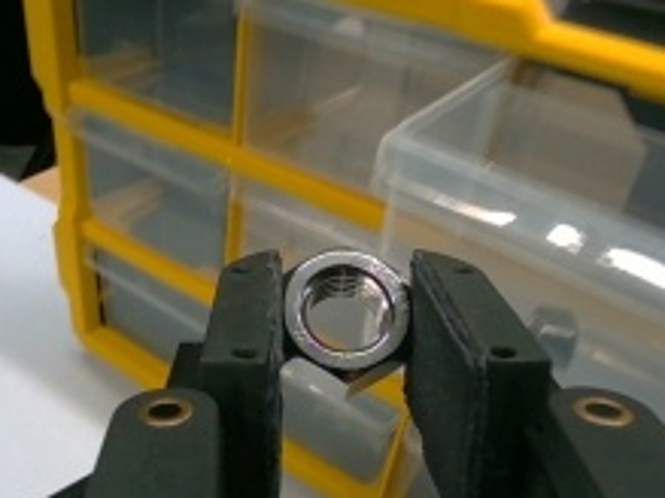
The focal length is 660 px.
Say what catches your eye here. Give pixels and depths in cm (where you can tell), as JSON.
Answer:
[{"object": "steel hex nut", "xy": [347, 308]}, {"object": "pulled-out drawer", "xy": [654, 268], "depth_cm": 14.6}]

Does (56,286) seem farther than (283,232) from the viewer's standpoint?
Yes

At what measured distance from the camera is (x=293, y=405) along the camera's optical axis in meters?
0.40

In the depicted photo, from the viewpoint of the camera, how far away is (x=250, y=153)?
0.32 meters

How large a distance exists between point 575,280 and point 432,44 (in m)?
0.12

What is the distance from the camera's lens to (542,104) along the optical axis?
22.0 centimetres

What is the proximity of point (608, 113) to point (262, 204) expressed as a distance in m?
0.16

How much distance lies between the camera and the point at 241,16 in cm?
27.6

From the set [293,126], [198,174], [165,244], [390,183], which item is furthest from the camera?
[165,244]

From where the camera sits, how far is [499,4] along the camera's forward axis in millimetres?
230

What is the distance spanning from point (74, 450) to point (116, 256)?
13.0 centimetres

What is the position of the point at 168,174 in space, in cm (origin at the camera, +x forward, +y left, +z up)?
(34.8, 8.8, 4.0)

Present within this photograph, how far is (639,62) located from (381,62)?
0.312 feet

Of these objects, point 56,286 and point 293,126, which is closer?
point 293,126

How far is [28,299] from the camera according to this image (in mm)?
524

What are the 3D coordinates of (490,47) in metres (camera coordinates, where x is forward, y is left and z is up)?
(0.234, -0.054, 0.070)

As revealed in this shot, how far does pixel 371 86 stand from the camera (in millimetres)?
275

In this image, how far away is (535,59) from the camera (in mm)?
234
